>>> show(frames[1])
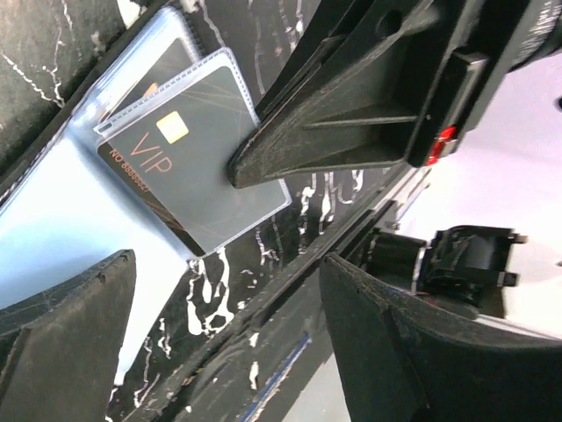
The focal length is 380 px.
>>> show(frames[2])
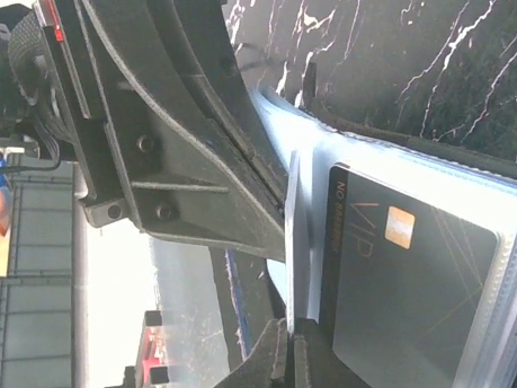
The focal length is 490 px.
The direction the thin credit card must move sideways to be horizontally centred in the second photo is left.
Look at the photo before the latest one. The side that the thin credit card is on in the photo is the left.
